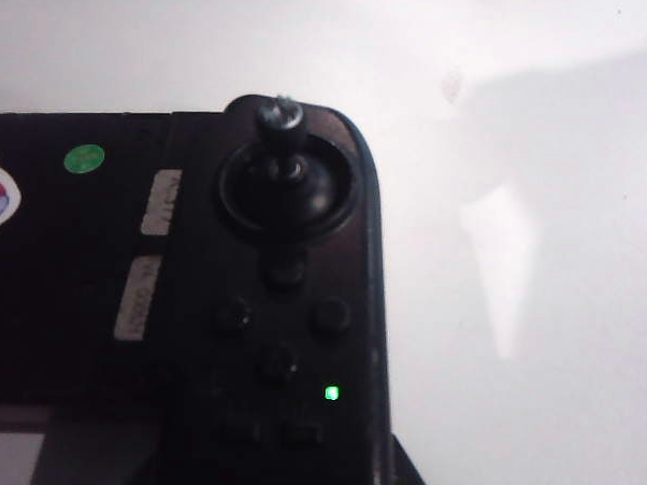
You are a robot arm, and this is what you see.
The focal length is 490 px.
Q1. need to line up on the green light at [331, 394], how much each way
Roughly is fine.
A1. Right: 1 cm; up: 2 cm

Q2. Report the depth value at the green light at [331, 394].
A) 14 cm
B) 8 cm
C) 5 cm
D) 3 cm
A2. B

